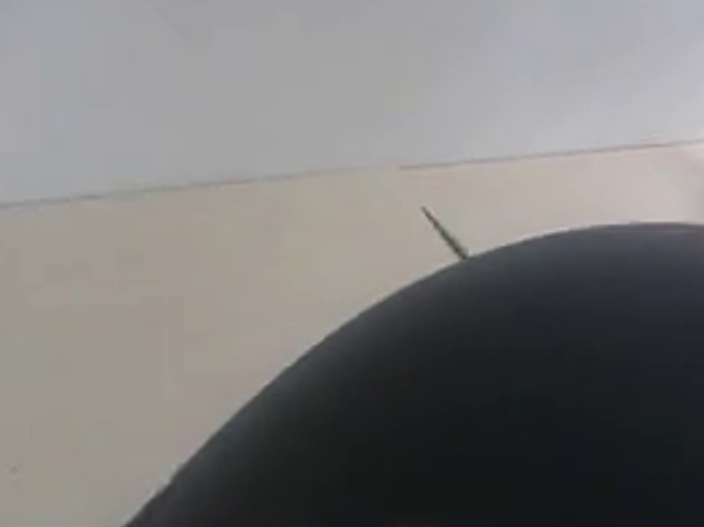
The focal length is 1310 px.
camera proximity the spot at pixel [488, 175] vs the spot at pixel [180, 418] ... The spot at pixel [180, 418].
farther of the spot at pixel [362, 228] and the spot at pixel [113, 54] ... The spot at pixel [362, 228].
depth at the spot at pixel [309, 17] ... 74.0 cm.
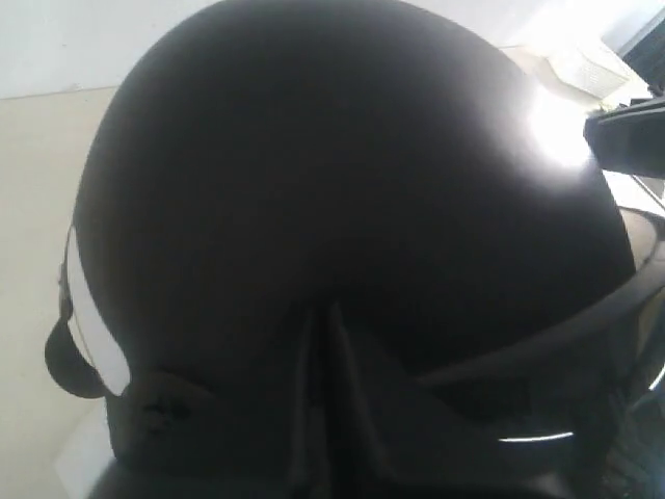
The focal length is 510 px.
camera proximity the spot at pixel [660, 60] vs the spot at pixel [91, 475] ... The spot at pixel [91, 475].
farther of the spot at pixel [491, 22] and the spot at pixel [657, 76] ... The spot at pixel [657, 76].
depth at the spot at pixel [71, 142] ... 57.8 cm.
